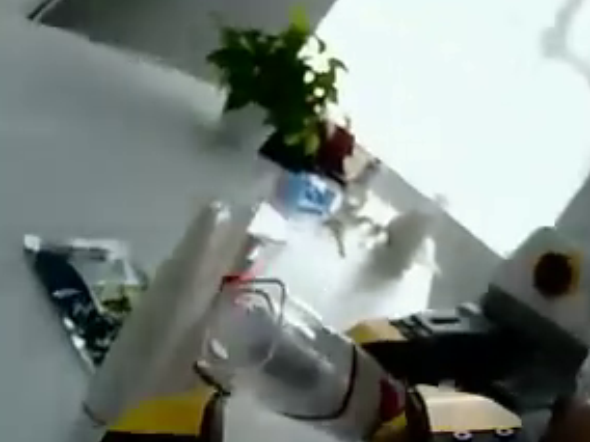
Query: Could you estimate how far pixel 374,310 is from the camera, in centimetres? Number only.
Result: 72.2
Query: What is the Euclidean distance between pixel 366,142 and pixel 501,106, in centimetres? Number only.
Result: 78.8
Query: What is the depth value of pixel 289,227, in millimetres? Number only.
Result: 824
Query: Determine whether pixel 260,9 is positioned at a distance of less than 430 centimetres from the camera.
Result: yes
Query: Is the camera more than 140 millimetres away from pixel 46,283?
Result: yes
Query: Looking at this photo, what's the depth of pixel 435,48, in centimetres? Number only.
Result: 220.9
